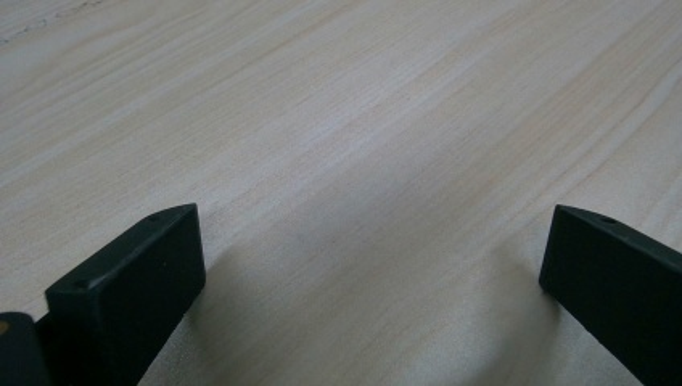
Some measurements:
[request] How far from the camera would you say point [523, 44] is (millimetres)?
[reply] The depth is 138 mm.
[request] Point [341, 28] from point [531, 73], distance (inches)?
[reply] Straight line: 3 in.
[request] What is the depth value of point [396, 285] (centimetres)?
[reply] About 10 cm.
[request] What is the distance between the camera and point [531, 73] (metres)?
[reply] I'd estimate 0.13 m.
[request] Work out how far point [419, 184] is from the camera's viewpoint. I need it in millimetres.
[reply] That's 116 mm.
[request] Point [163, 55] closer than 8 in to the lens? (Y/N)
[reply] Y
